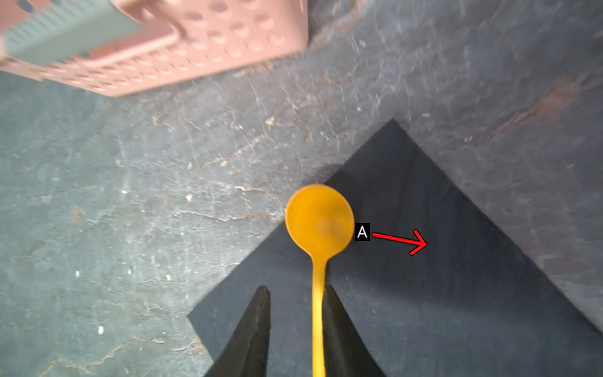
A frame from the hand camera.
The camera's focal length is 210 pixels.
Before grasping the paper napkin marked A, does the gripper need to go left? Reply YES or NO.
NO.

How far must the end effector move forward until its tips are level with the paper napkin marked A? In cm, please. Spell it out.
Three centimetres.

